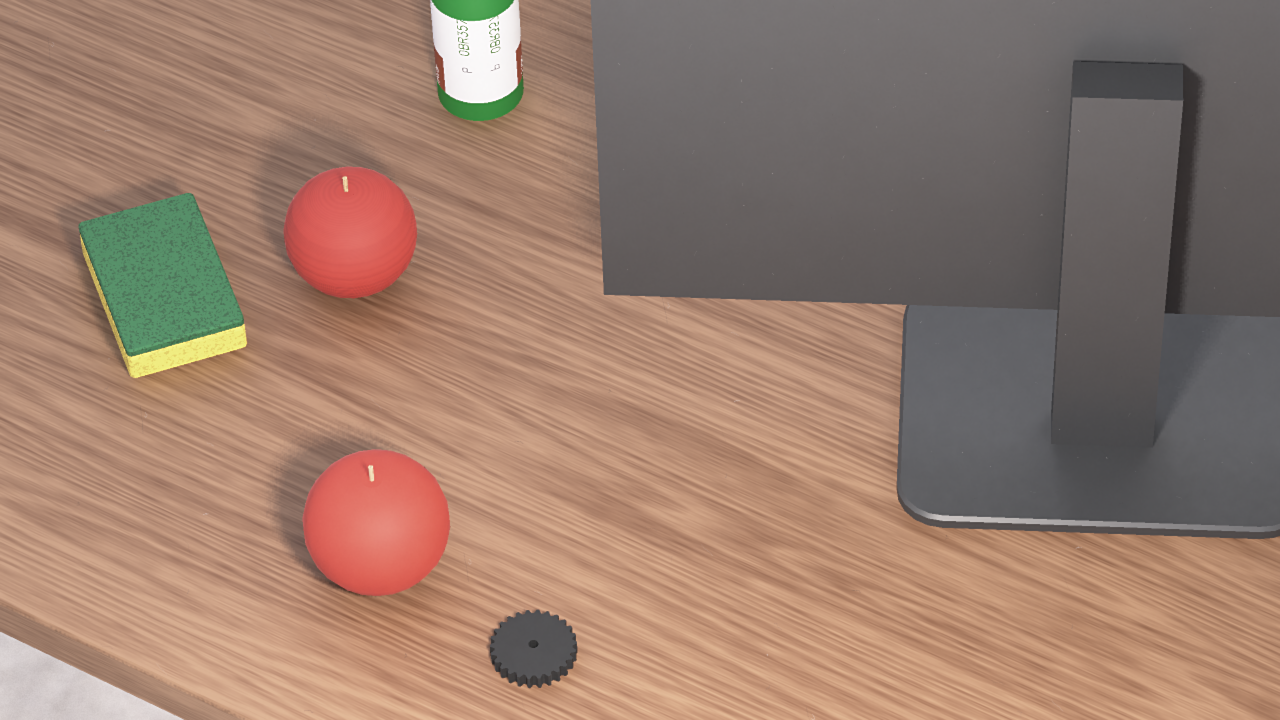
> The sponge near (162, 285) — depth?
roughly 2.67 metres
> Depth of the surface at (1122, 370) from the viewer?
roughly 2.55 metres
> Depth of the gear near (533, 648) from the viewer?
roughly 2.52 metres
